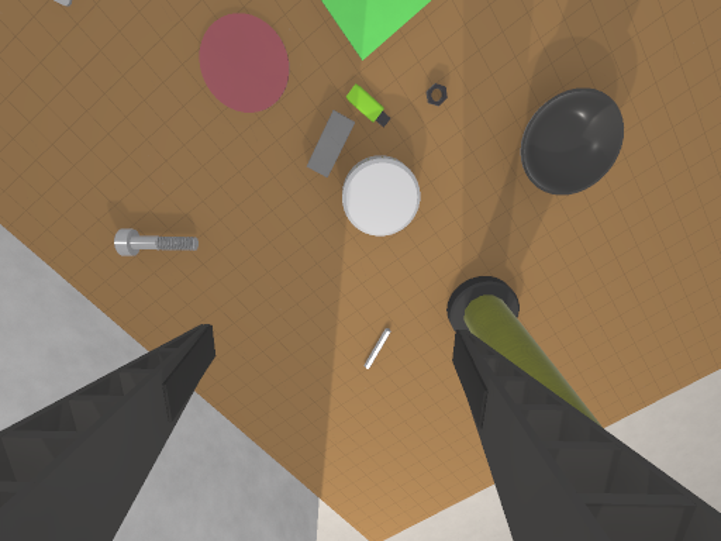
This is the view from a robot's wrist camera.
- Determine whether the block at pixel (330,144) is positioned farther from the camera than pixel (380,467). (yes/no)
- no
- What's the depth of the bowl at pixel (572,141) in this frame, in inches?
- 17.1 inches
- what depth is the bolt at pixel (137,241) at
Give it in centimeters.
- 44.1 centimeters
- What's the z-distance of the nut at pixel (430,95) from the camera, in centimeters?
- 40.4 centimeters
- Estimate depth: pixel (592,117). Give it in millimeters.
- 418 millimeters
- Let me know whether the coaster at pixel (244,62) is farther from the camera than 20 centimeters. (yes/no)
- yes
